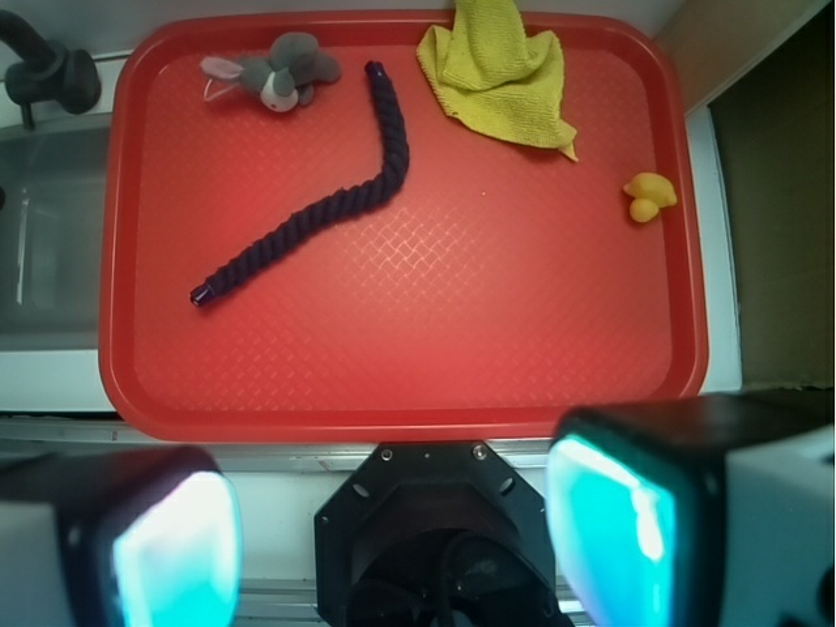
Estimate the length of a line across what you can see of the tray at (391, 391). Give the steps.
Actual span ≈ 40.5 cm
Edges: (105, 229), (696, 223)
Apparent span = sqrt((696 - 105)^2 + (229 - 223)^2) = 591 px
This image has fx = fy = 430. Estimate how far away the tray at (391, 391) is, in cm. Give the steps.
Distance from the camera = focal length * actual span / apparent span = 430 * 40.5 / 591 = 29.5 cm
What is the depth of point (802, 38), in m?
0.23
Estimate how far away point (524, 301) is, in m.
0.29
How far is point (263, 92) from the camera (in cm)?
27.8
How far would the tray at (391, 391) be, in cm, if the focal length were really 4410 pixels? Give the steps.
Distance from the camera = focal length * actual span / apparent span = 4410 * 40.5 / 591 = 302.2 cm
